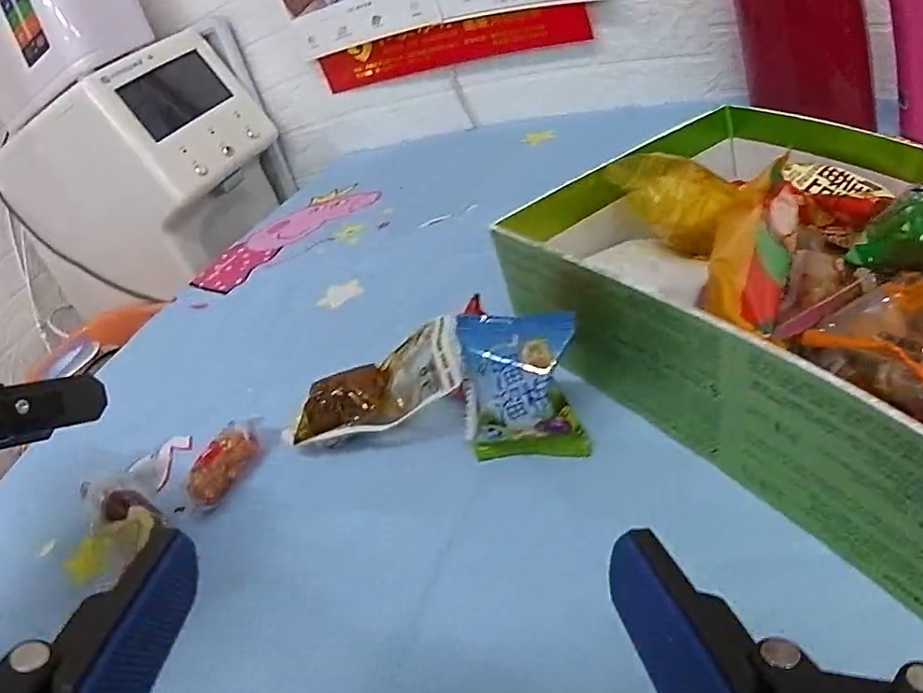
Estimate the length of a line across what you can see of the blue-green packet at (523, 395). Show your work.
Real span ~ 5.8 cm
Edges: (515, 316), (530, 454)
Span in pixels = sqrt((530 - 515)**2 + (454 - 316)**2) = 139 px
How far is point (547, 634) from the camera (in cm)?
17.5
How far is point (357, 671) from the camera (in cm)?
18.8
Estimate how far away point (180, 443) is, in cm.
33.8
